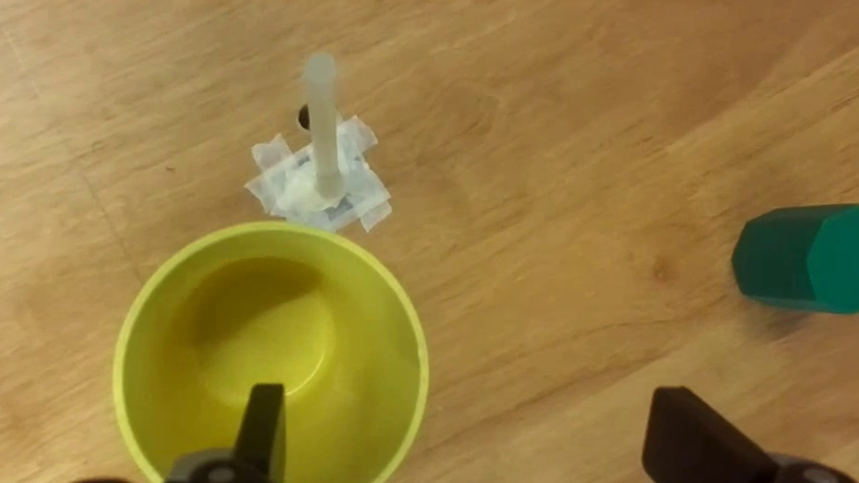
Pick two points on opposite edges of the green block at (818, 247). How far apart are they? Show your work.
Actual size ≈ 3.8 cm
Opposite edges: (818, 206), (818, 311)
Apparent size = 311 - 206 = 105 px
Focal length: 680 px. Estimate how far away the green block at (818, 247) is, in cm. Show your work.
Depth = focal length × actual size / apparent size = 680 × 3.8 / 105 = 24.6 cm
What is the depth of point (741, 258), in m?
0.269
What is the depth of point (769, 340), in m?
0.283
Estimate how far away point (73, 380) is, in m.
0.241
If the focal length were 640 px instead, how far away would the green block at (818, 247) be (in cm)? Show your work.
Depth = focal length × actual size / apparent size = 640 × 3.8 / 105 = 23.2 cm
